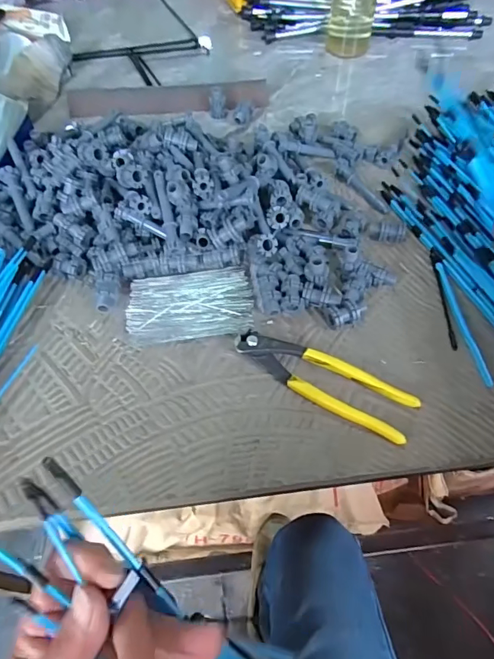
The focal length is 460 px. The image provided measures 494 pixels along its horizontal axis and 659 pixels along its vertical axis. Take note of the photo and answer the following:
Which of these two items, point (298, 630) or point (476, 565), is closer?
point (298, 630)

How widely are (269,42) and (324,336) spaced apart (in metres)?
0.567

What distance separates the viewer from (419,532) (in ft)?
3.068

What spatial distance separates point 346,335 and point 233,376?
11.6cm

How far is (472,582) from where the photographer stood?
972 millimetres

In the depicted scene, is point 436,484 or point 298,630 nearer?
point 298,630

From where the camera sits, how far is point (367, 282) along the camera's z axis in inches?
18.07

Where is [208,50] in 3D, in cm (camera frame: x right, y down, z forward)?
(-6.2, -45.3, 74.5)

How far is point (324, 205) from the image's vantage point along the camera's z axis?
50.6cm

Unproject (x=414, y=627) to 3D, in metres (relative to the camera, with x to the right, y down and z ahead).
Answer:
(0.337, 0.601, 0.924)

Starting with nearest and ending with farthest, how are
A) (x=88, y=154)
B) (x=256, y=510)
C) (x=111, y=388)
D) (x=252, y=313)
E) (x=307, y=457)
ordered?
(x=307, y=457)
(x=111, y=388)
(x=252, y=313)
(x=88, y=154)
(x=256, y=510)

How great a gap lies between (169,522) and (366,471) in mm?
631

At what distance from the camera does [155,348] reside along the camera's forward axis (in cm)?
43.8

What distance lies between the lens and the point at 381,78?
713 millimetres

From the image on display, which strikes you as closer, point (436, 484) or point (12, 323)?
point (12, 323)

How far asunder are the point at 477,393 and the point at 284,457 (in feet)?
0.602

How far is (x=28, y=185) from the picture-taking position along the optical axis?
1.686 feet

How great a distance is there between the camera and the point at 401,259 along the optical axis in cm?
50.0

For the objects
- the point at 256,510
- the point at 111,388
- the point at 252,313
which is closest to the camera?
the point at 111,388

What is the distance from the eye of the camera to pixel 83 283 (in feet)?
1.580

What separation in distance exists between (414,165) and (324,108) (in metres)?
0.184

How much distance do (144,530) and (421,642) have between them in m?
0.592

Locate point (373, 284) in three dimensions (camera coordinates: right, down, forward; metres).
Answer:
(0.128, -0.046, 0.463)
